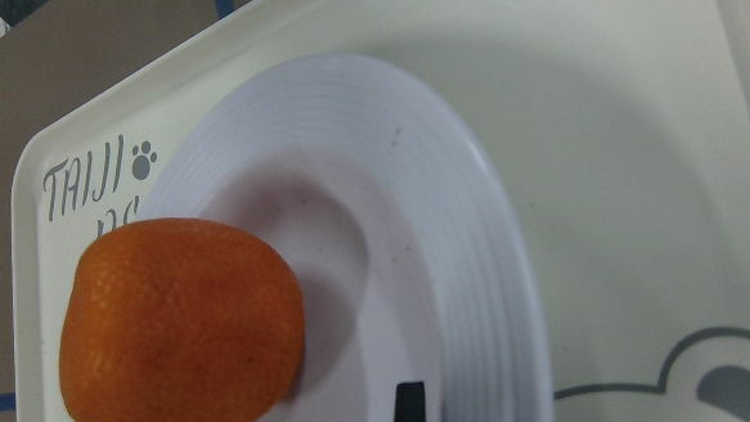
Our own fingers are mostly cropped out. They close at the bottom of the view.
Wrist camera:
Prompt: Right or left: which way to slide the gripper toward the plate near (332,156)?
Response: left

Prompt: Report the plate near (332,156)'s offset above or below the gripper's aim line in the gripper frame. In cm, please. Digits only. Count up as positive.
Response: 6.9

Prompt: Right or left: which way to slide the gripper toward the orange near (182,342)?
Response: left

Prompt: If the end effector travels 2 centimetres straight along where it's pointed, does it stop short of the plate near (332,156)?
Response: Yes.

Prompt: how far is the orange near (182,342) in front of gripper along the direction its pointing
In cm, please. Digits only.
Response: 1.9

